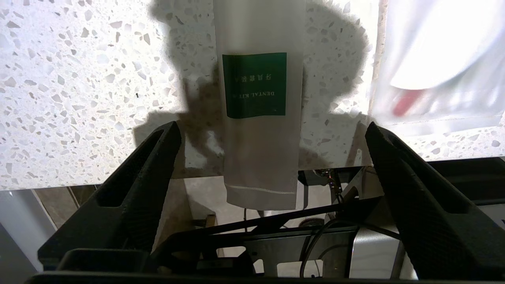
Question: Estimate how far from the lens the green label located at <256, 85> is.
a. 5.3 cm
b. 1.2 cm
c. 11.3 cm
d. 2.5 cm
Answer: c

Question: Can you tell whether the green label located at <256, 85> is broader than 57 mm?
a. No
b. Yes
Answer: a

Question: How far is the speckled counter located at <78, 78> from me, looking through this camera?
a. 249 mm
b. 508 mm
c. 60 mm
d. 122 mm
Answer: d

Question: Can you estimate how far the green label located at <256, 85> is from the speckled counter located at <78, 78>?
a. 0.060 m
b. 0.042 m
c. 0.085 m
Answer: c

